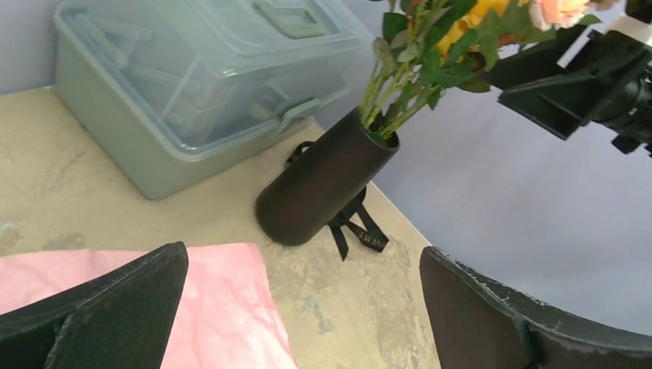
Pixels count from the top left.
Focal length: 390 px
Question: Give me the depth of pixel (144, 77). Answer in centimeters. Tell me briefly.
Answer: Around 38.0 cm.

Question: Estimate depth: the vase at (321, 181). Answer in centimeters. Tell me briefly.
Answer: Its depth is about 48.5 cm.

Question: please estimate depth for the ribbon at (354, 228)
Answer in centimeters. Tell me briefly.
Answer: 67.2 cm or so.

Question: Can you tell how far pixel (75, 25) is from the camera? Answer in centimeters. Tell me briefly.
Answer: Roughly 39.1 cm.

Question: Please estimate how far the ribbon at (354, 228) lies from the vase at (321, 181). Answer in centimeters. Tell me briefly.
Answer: That's roughly 21.0 cm.

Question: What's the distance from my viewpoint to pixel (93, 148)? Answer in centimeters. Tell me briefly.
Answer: It's roughly 46.0 cm from the lens.

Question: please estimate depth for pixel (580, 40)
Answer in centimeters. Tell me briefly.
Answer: Maybe 42.6 cm.

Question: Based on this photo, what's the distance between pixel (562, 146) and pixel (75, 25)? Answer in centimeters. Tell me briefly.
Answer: They're about 73.7 cm apart.

